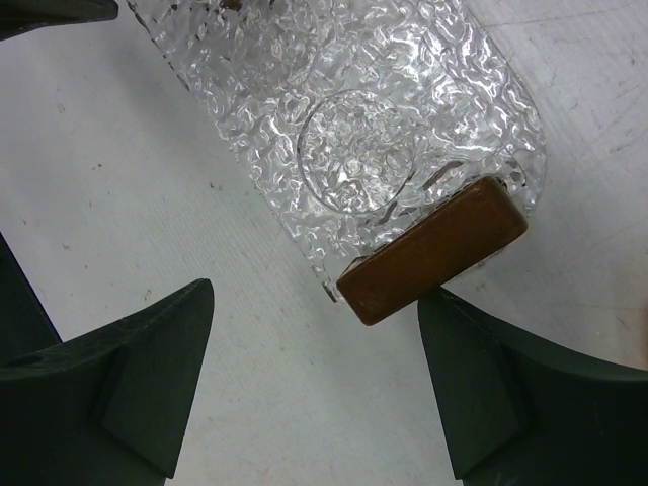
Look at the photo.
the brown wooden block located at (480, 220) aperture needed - 2 cm
